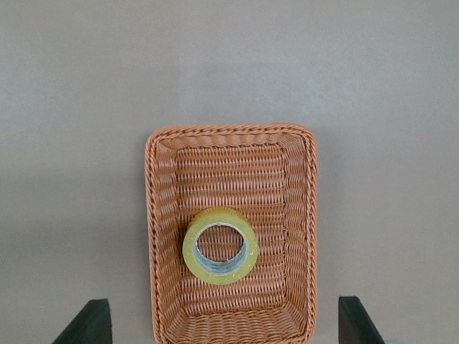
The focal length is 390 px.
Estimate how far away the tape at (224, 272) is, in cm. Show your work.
Physical size ≈ 11.7 cm
Opposite edges: (209, 282), (233, 209)
Size in pixels = sqrt((233 - 209)^2 + (282 - 209)^2) = 77 px
Distance = focal length * physical size / size in pixels = 390 * 11.7 / 77 = 59.3 cm
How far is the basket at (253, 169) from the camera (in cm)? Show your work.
Physical size ≈ 24.1 cm
Opposite edges: (149, 241), (315, 236)
Size in pixels = sqrt((315 - 149)^2 + (241 - 236)^2) = 166 px
Distance = focal length * physical size / size in pixels = 390 * 24.1 / 166 = 56.6 cm
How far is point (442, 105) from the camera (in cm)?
62.3
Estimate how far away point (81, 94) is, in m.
0.59
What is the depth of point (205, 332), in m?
0.60
